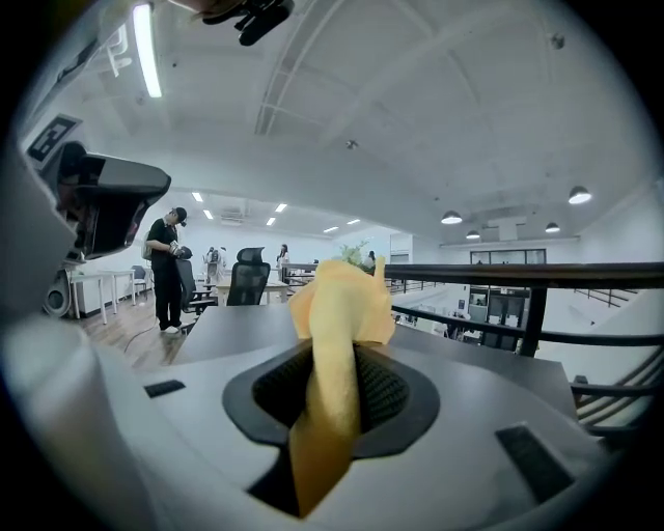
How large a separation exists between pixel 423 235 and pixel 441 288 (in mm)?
3067

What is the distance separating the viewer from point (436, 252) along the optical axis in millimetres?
5785

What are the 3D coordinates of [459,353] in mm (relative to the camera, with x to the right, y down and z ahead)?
(379, 273, 357)

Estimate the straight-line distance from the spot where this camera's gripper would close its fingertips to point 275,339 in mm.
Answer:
452

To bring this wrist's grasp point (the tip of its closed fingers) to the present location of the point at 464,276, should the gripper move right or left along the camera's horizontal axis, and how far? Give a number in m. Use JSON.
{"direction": "right", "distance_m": 0.509}

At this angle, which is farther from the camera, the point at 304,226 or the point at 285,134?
the point at 304,226

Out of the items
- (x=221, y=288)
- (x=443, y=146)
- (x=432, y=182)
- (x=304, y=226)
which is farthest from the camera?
(x=304, y=226)

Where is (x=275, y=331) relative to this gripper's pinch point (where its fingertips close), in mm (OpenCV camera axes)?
(-204, 202, 427)

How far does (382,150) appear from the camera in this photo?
113.04 inches

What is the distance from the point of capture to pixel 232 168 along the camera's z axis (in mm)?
2256

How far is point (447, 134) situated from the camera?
2032 millimetres

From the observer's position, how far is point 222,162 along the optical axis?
2146mm

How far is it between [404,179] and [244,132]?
3852mm

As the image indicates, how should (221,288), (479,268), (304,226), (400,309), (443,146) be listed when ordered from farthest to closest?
(304,226) > (443,146) > (221,288) > (400,309) > (479,268)

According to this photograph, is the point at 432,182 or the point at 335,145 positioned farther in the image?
the point at 432,182

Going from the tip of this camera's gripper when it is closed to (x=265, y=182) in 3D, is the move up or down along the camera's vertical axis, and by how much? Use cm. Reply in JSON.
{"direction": "up", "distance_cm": 153.0}

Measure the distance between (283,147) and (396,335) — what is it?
134.95 inches

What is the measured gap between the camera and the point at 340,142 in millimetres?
2786

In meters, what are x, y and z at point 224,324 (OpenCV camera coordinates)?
(-0.437, 0.250, 0.538)

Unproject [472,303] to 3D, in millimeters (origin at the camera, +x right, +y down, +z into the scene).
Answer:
(6711, 1975, 5959)

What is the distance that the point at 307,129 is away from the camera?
2.446 m

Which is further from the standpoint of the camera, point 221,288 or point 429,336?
point 221,288

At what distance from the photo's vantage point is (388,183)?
146.60 inches

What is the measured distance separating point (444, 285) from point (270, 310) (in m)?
8.061

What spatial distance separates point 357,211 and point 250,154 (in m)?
2.529

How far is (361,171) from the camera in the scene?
3.350m

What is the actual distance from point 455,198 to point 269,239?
722.3cm
